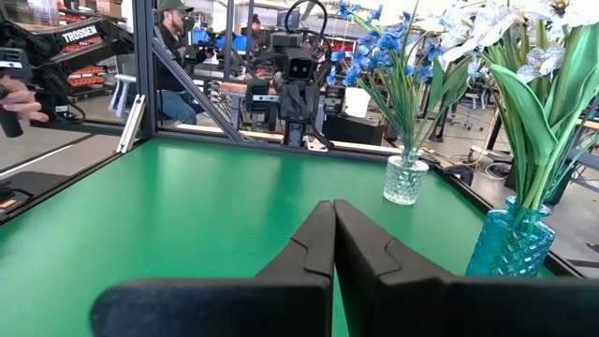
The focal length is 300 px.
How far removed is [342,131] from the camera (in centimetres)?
292.0

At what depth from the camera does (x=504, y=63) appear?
0.835ft

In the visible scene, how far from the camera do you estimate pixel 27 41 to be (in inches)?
26.22

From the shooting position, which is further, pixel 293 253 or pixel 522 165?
pixel 522 165

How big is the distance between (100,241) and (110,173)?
8.61 inches

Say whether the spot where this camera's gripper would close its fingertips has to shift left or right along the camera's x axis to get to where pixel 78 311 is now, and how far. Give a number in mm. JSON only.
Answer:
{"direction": "left", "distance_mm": 209}

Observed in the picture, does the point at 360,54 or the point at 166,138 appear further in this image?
the point at 166,138

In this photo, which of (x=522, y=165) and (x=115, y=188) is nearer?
(x=522, y=165)

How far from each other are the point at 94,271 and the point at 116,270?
0.070 ft

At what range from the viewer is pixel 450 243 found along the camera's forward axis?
460mm

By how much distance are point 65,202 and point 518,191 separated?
22.09 inches

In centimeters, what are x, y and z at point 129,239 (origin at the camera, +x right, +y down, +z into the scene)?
(-20.8, 8.9, 37.4)

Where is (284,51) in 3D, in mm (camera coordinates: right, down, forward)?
(-25, -221, 579)

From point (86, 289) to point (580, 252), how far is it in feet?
9.143

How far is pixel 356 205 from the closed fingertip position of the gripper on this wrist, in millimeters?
449

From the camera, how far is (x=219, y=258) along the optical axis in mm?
361

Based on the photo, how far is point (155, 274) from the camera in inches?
12.80

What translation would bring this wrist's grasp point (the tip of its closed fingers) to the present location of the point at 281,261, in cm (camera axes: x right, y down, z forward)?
(-1.4, 0.2, -4.5)

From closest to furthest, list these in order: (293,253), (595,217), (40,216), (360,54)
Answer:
(293,253), (40,216), (360,54), (595,217)

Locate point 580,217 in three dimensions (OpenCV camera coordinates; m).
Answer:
(2.407, 0.431, 2.561)

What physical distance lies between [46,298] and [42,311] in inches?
0.63

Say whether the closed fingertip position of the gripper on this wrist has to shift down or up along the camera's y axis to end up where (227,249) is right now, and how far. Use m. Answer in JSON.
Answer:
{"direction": "down", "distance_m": 0.085}

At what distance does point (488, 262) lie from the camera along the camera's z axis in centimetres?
29.6

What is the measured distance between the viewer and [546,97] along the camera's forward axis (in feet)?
0.797

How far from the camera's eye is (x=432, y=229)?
49.4 centimetres

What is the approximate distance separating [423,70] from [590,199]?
3713mm

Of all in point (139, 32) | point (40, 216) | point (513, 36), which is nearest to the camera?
point (513, 36)
